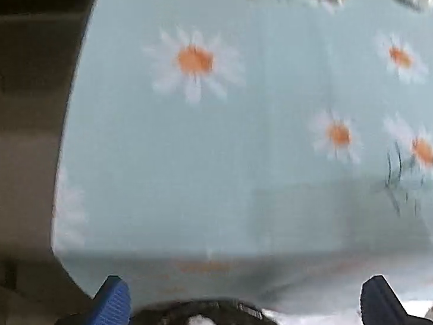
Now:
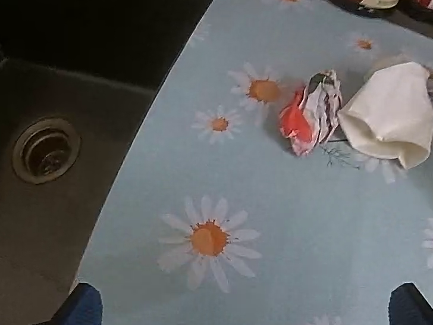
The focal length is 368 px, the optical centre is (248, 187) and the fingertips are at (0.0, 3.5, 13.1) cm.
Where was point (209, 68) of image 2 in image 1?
out of view
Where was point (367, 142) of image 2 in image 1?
out of view
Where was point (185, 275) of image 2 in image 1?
[182, 91]
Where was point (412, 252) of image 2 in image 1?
[372, 60]
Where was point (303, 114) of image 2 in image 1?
out of view
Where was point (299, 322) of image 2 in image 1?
[303, 118]
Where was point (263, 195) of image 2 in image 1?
[231, 24]
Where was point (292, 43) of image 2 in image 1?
out of view
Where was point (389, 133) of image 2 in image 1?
out of view
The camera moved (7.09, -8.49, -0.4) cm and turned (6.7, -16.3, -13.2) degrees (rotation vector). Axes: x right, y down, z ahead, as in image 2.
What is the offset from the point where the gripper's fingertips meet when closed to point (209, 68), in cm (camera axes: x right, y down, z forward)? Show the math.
Match in image 1: out of view, so can't triangulate
Depth ≈ 29.8 cm
Right of the camera ≈ -3.3 cm
Down from the camera ≈ -10.1 cm
From the fingertips = (right, down, depth) − fingertips = (-3.3, -10.1, 29.8) − (0.0, 3.5, 13.1) = (-3.3, -13.6, 16.7) cm
Between the fingers? no
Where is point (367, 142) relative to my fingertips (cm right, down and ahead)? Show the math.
Match in image 1: out of view, so can't triangulate
Depth ≈ 27.1 cm
Right of the camera ≈ 9.1 cm
Down from the camera ≈ -3.5 cm
From the fingertips = (right, down, depth) − fingertips = (9.1, -3.5, 27.1) − (0.0, 3.5, 13.1) = (9.1, -7.0, 14.0) cm
Between the fingers? no
